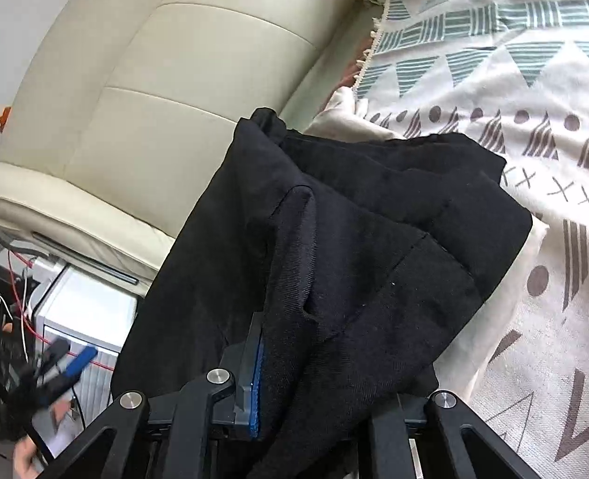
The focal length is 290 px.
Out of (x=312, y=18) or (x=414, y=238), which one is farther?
(x=312, y=18)

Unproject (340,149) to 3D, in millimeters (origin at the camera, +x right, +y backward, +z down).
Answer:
(31, -192, -61)

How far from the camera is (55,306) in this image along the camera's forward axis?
42.5 centimetres

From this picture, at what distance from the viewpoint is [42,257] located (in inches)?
20.74

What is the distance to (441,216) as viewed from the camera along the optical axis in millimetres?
120

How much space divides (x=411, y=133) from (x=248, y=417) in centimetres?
31.5

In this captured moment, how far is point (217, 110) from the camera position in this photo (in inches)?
22.91

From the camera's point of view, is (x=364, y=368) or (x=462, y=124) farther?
(x=462, y=124)

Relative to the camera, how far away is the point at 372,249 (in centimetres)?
11.8

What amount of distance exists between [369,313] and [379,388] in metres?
0.026

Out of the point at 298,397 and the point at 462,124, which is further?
the point at 462,124

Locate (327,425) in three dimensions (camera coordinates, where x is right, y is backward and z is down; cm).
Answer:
(1.0, -6.9, 5.1)

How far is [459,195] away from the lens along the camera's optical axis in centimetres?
12.2

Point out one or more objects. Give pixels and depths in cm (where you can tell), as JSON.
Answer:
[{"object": "garment", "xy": [362, 236], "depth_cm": 12.4}, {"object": "patterned blanket", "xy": [549, 129]}]

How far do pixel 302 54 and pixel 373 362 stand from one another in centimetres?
70.3

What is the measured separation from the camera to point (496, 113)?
0.659 ft

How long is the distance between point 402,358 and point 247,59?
0.659 metres

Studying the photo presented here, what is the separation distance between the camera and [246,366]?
84 mm
